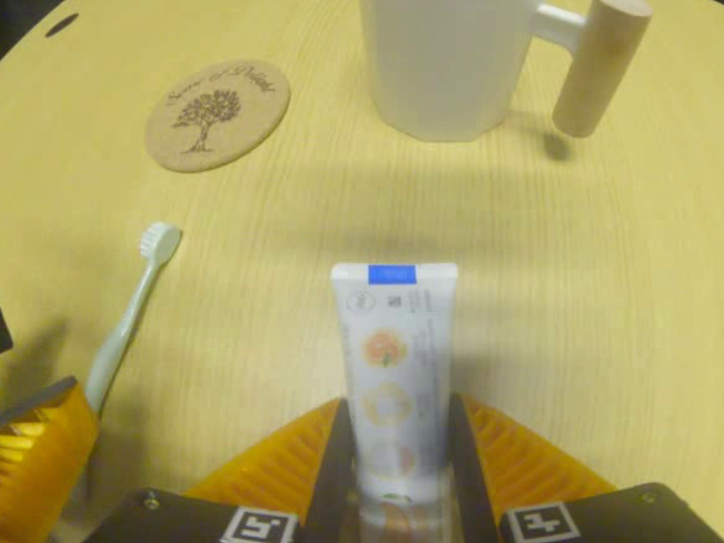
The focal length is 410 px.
(1) Range to the toothbrush near [132, 315] (centimeters)? Return JSON.
Solution: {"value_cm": 15.5}
(2) So how far away from us is pixel [487, 16] in this picture (centimeters)? Return JSON.
Solution: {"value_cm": 10.0}
(3) Find the distance between the white toothpaste tube near [394, 374] and the camera. Answer in centimeters. Return JSON.
Solution: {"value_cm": 12.4}
(4) Is it the white cup near [453, 35] or the round cork coaster near [218, 112] that's farther from the camera? Return JSON.
Solution: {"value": "round cork coaster"}
(5) From this vantage point, how far off is the wooden handle near [602, 62] (centimeters)? Return JSON.
Solution: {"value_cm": 9.8}
